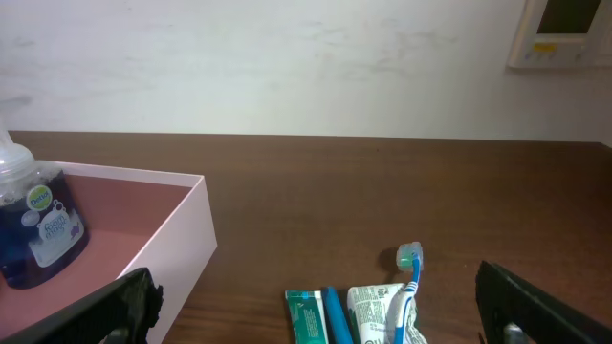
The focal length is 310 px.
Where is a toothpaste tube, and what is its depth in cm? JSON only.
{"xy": [304, 301], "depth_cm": 27.6}
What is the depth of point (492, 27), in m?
0.519
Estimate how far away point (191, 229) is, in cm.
28.4
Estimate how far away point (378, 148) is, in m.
0.582
